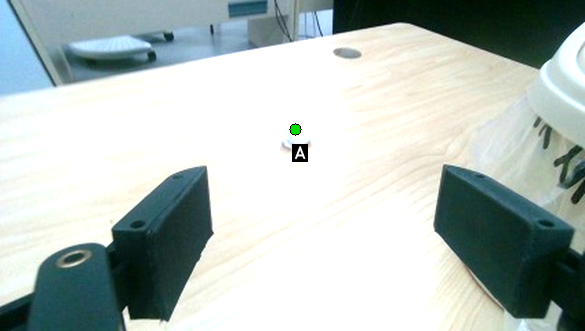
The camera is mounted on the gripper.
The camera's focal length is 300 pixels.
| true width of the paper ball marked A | 1.3 inches |
